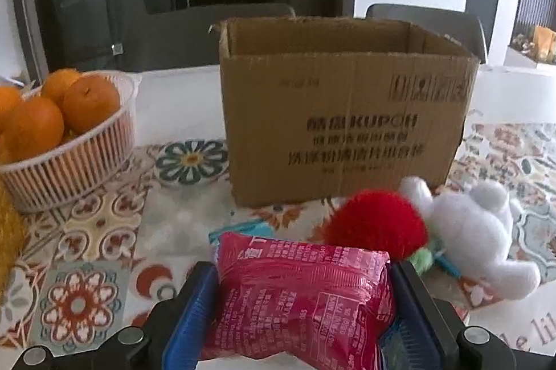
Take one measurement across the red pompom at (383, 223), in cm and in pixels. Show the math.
Actual size ≈ 7.2 cm
Endpoints: (335, 211), (428, 235)
Size in the image = √((428 − 335)² + (235 − 211)²) = 96 px
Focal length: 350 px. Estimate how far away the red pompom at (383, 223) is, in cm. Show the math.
Distance = focal length × actual size / size in the image = 350 × 7.2 / 96 = 26.2 cm
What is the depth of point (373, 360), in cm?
8.7
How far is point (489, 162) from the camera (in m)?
0.42
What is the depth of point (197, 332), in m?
0.09
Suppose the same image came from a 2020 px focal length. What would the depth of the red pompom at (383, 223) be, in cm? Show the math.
Distance = focal length × actual size / size in the image = 2020 × 7.2 / 96 = 151.5 cm
